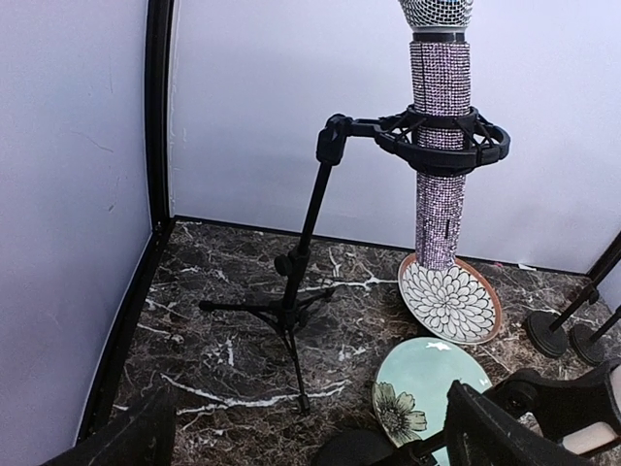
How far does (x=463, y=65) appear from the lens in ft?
0.580

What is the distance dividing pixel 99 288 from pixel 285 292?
249 mm

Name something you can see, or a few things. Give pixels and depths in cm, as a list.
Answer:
- glittery microphone (439,146): 20.7 cm
- tripod stand (291,301): 38.4 cm

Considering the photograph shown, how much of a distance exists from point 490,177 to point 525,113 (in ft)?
0.470

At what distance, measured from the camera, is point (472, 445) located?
7.2 cm

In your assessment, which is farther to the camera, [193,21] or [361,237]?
[361,237]

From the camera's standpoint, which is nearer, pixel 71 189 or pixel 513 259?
pixel 71 189

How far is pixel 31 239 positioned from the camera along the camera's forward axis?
0.227m

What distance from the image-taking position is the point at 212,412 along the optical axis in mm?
333

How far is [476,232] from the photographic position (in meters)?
0.646

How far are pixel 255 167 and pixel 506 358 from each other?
539mm

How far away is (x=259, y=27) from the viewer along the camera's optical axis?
1.333 feet

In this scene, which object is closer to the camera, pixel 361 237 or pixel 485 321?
pixel 485 321

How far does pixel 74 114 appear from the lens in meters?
0.262

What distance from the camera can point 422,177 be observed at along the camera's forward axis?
231 millimetres

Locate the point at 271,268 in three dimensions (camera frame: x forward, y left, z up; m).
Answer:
(0.529, 0.050, -0.054)

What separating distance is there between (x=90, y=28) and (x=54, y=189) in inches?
6.55

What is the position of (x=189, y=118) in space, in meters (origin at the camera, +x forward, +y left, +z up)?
(0.489, 0.180, 0.184)
